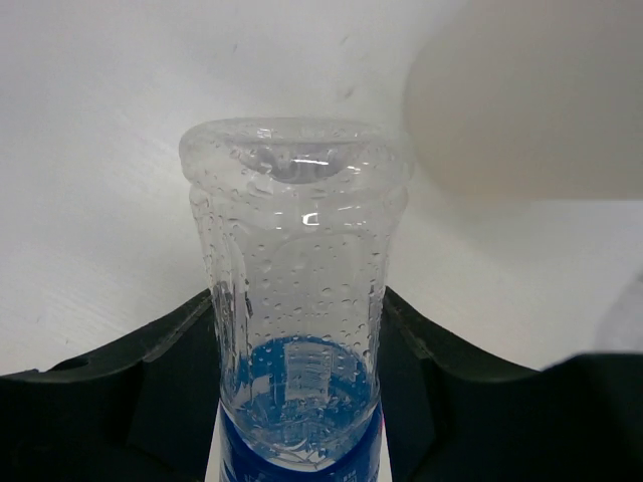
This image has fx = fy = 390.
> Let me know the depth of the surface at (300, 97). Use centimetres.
~31.0 cm
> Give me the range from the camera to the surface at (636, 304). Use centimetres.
~41.0 cm
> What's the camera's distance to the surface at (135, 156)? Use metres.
~0.281 m
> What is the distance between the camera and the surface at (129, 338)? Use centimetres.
~8.8 cm
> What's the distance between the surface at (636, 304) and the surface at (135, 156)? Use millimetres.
~502 mm
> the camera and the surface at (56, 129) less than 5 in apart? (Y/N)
N
